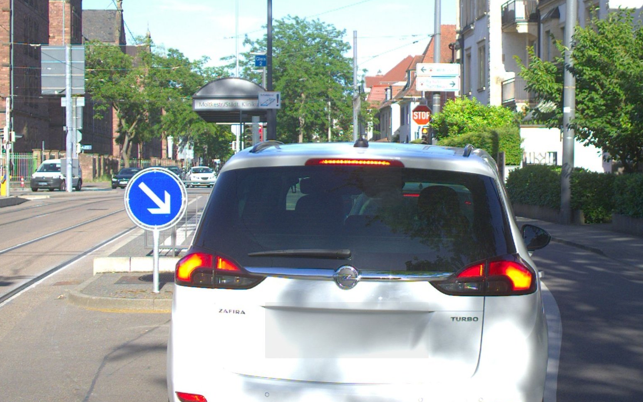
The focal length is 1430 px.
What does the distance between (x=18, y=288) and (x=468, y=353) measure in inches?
468

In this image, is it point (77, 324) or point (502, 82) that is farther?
point (502, 82)

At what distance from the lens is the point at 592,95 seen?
34.7 meters

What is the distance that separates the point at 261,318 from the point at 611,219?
29.0m

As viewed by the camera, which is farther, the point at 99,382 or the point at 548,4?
the point at 548,4

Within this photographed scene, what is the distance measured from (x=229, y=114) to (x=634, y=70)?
10220 mm

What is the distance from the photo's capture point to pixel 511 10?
66592 mm

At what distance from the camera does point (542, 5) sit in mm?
65721

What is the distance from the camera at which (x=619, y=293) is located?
17.4 meters

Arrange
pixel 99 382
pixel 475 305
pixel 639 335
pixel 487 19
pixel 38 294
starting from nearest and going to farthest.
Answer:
1. pixel 475 305
2. pixel 99 382
3. pixel 639 335
4. pixel 38 294
5. pixel 487 19

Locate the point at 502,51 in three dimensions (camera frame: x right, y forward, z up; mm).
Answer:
(8515, 66737, 6977)

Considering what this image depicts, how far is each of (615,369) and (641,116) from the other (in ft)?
66.4

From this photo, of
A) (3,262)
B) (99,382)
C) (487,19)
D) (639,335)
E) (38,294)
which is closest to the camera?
(99,382)

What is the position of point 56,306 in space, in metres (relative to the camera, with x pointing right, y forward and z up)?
(-2.78, 15.00, -1.10)

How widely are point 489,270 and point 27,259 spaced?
17058 mm

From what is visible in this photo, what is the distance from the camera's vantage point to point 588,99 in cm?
3476

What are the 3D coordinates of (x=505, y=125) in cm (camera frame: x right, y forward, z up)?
(621, 4815, 254)

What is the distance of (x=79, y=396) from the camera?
9.31 m

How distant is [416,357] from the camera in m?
6.21

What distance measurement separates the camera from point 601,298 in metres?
16.8

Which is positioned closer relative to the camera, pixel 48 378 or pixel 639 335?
pixel 48 378

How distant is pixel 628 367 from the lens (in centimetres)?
1129

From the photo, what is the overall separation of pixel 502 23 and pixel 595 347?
55760 millimetres
